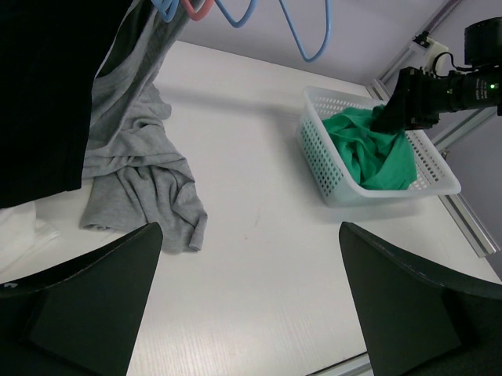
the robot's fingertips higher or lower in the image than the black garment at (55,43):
Lower
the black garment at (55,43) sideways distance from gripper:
Left: 6 in
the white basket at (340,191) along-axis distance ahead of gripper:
10 in
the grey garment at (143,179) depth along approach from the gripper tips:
8 in
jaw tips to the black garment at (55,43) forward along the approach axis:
6 in
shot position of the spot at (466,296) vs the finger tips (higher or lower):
Lower
